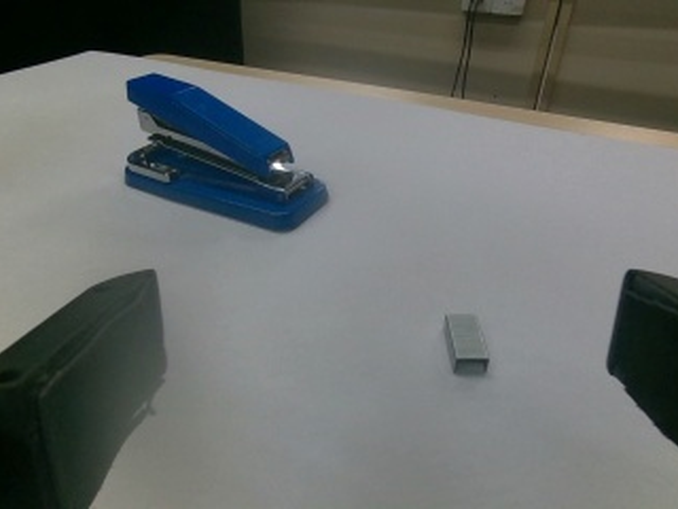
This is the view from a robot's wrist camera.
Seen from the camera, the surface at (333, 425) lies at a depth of 15.7cm.
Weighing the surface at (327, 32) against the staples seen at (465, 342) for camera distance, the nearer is the staples seen at (465, 342).
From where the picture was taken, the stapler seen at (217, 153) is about 26.9cm away.
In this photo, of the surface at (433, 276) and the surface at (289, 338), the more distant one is the surface at (433, 276).
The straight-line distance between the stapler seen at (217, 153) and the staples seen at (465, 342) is 17.7cm.
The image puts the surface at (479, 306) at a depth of 20.3cm.
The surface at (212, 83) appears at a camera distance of 47.5cm.
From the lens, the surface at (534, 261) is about 22.7cm away.
